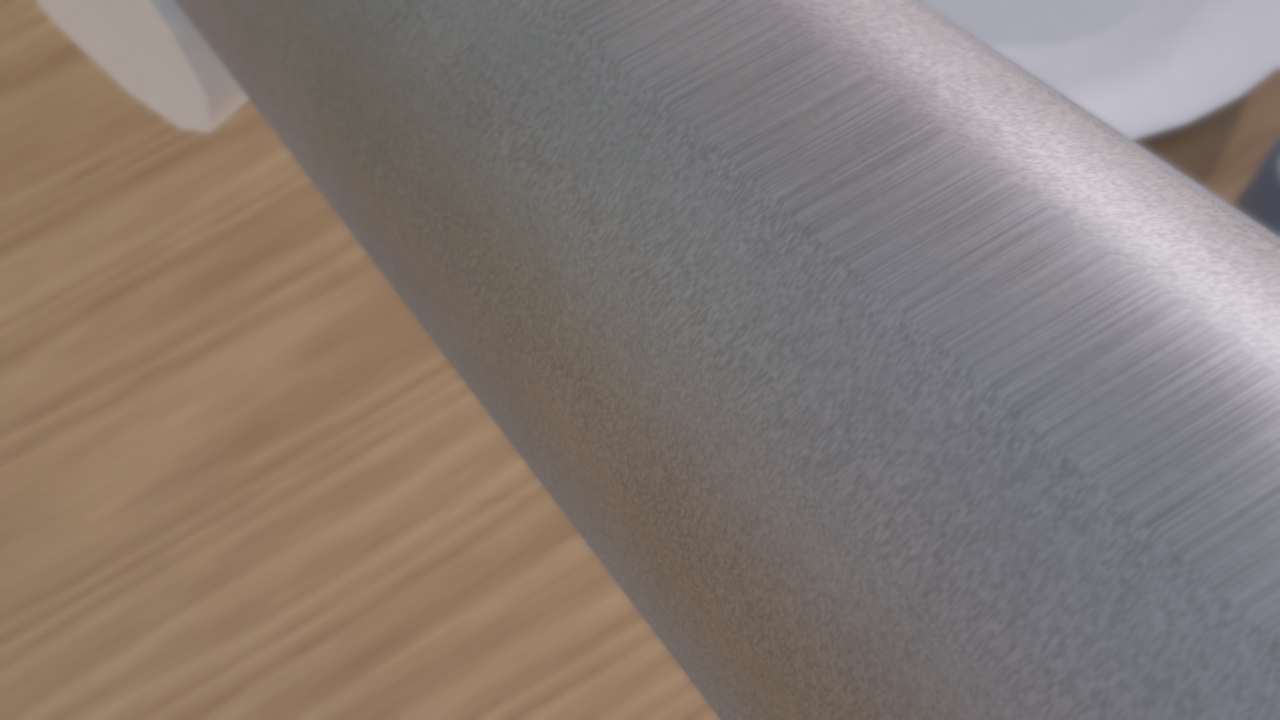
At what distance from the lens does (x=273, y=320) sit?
0.512 meters

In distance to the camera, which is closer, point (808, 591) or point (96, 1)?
point (808, 591)

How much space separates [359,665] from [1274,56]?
10.86 inches

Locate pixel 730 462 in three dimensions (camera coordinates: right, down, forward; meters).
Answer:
(0.008, 0.009, 0.175)

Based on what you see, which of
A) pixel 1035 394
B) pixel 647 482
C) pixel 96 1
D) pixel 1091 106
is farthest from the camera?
pixel 1091 106

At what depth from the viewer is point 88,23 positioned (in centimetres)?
38.7

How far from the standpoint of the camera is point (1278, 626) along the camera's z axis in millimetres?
134

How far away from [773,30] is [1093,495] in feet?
0.240

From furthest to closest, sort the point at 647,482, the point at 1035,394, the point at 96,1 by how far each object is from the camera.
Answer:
the point at 96,1
the point at 647,482
the point at 1035,394

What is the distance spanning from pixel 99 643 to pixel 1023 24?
285 mm

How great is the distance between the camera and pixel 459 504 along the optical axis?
19.52 inches

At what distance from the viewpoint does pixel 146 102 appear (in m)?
0.401

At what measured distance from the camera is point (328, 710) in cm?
47.7

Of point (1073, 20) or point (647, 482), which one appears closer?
point (647, 482)

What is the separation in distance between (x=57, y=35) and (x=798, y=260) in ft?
1.338

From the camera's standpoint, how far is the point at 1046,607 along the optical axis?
146mm

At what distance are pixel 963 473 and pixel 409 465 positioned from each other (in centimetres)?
35.3

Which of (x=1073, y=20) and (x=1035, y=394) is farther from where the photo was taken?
(x=1073, y=20)

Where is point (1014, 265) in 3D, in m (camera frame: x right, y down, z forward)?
(0.031, -0.008, 0.168)

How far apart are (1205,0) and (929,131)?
38.3 cm

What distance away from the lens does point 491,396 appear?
22.3 centimetres

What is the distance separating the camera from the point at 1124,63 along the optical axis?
0.531 m

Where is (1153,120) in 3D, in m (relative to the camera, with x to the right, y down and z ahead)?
(0.129, -0.060, 0.511)
